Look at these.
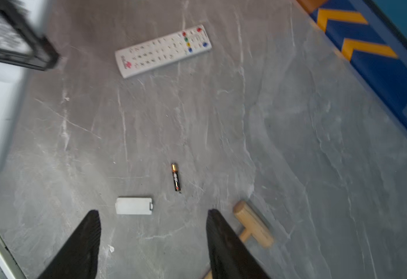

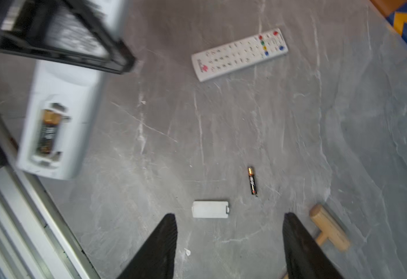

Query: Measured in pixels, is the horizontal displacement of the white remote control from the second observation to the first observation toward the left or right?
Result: left
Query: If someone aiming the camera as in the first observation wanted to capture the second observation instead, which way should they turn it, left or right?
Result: left
